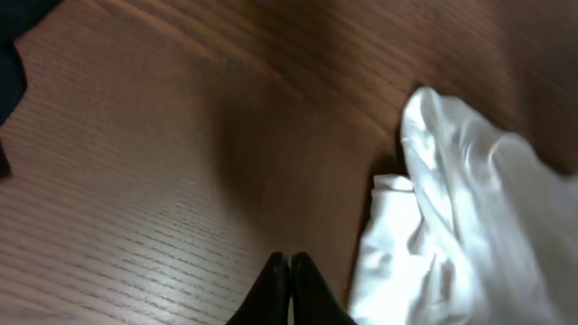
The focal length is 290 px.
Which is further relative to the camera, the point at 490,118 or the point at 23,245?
the point at 490,118

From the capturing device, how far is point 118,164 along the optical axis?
182mm

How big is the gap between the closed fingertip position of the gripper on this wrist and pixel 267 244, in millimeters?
112

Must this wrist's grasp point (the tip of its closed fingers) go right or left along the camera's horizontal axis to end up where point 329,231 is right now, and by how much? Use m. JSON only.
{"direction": "right", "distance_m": 0.028}

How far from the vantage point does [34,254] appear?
171 millimetres

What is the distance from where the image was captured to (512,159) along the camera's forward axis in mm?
250

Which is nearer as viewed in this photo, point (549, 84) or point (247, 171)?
point (247, 171)

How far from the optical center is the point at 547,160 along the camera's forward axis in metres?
0.263

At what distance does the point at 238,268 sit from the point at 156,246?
55mm

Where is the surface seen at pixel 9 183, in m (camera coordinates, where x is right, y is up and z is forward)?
(-0.164, -0.012, 0.169)

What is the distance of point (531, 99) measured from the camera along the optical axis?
0.850 ft

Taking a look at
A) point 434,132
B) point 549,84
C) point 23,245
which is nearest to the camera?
point 23,245

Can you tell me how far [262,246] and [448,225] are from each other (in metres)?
0.150

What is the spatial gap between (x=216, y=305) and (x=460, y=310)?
0.193 metres

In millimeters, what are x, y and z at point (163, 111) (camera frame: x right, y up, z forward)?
(-82, 33, 189)

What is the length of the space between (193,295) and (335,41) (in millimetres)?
203

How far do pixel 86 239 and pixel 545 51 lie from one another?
0.394 metres

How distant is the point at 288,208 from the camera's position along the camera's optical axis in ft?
0.681

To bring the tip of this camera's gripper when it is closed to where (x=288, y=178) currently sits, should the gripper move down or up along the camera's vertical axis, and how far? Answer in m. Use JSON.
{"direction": "up", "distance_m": 0.023}

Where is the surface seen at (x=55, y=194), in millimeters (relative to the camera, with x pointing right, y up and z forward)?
(-142, -19, 174)

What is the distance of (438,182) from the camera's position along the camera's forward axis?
23.4 centimetres

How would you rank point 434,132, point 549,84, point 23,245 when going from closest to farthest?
point 23,245, point 434,132, point 549,84

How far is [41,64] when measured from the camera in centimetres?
17.2

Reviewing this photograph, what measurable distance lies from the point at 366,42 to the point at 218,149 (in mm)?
136

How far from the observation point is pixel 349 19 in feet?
0.718

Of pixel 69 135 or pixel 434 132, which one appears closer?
pixel 69 135

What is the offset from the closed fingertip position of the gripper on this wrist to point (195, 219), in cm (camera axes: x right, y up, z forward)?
(-6.2, -0.4, 9.8)
